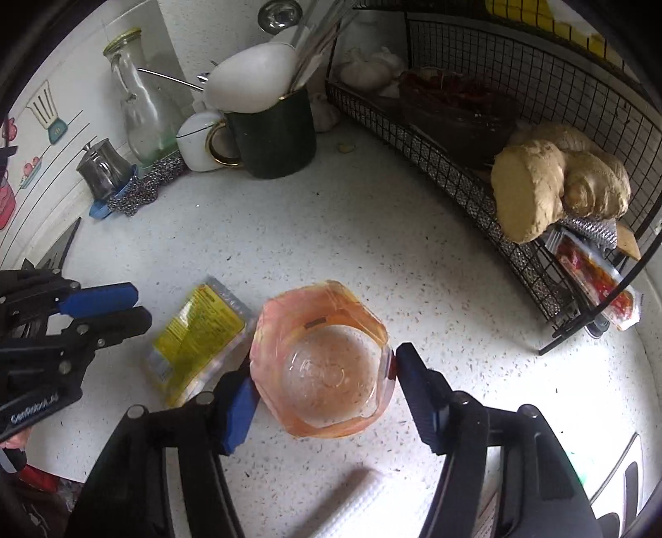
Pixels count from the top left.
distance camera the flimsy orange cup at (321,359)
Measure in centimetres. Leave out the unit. 11.9
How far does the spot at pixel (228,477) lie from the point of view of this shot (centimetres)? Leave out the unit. 10.9
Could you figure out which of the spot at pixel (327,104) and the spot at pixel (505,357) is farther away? spot at pixel (327,104)
